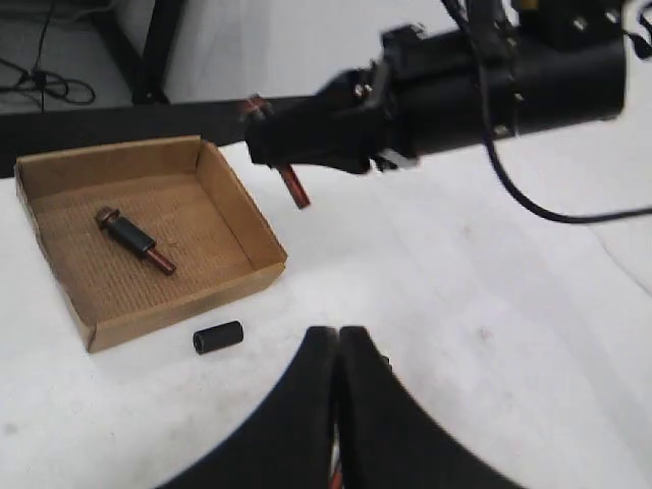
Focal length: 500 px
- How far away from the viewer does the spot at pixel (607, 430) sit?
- Roughly 50.2cm from the viewpoint.
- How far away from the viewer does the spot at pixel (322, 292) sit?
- Roughly 46.0cm from the viewpoint.
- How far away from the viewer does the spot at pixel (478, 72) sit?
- Roughly 23.7cm from the viewpoint.
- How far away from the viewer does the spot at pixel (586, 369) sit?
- Roughly 54.6cm from the viewpoint.
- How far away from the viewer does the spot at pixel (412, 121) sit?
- Roughly 25.7cm from the viewpoint.
